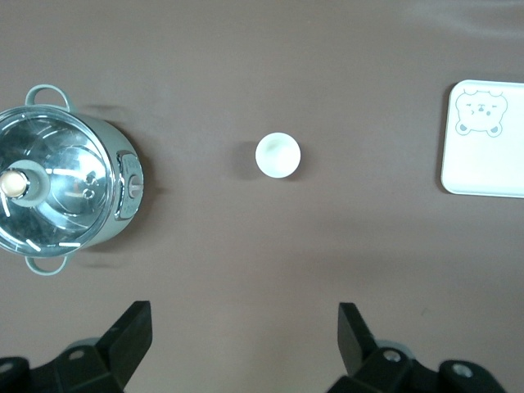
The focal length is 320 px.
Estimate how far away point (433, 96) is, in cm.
62.1
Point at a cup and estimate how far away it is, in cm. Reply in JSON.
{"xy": [277, 155], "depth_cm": 55.7}
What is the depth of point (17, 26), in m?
0.608
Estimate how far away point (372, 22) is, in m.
0.609
